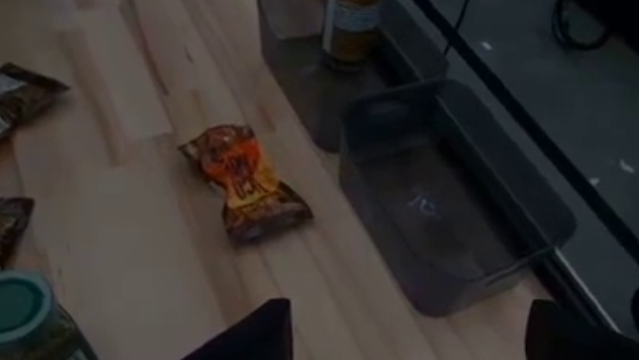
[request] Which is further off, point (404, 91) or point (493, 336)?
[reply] Of point (404, 91) and point (493, 336), the more distant from the viewpoint is point (404, 91).
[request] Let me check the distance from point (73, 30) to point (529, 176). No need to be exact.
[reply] Point (73, 30) and point (529, 176) are 50 cm apart.
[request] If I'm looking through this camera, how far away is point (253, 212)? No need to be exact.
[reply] Point (253, 212) appears at a camera distance of 46 cm.
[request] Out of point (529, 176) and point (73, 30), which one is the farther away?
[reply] Of the two, point (529, 176) and point (73, 30), the farther is point (73, 30).
